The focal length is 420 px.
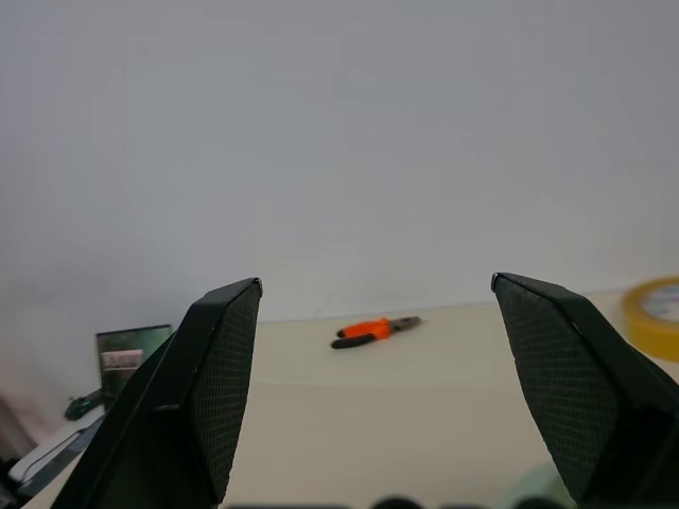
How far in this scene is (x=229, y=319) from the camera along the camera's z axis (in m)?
0.078

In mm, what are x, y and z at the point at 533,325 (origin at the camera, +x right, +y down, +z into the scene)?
(40, 14, 85)

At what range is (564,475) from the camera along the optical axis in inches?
2.90

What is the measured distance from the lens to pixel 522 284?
9.1 cm

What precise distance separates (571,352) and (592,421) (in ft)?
0.036

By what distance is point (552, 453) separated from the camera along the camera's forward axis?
78 mm

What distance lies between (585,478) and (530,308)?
3.1 cm

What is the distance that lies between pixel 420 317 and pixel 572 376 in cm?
58.8

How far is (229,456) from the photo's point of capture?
76mm

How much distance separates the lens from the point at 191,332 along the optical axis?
0.232 feet

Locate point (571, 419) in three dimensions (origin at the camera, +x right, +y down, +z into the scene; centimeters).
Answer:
(4.1, 2.8, 7.1)

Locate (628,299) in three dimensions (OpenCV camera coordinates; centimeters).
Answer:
(33.3, 5.0, 46.8)

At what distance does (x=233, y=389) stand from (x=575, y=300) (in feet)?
0.216

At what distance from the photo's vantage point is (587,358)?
0.067 m

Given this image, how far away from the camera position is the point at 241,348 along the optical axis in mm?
86

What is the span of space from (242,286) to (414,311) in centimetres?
61.1

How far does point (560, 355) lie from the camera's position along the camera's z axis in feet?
0.242
